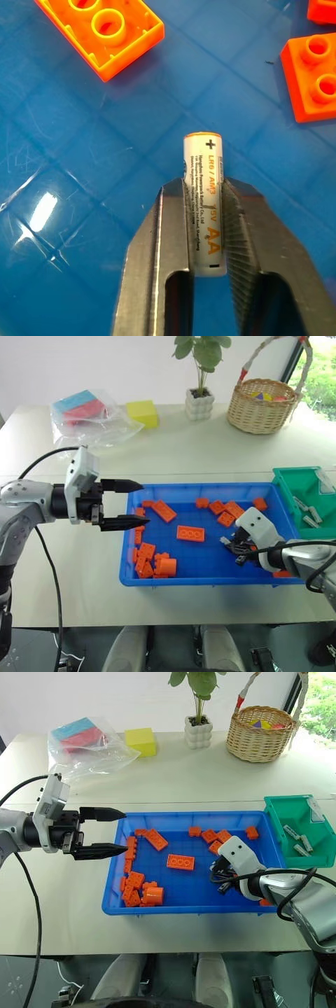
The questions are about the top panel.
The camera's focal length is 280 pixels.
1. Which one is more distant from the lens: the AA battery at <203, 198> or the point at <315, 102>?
It would be the point at <315, 102>.
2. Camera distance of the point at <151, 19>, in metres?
Its depth is about 0.111 m.
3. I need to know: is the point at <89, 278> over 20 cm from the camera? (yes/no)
no
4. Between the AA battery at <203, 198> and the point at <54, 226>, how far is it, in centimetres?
Close to 6.2 cm.
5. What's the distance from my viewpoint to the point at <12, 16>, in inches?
Approximately 5.1 in.
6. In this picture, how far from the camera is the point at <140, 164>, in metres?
0.116 m from the camera.
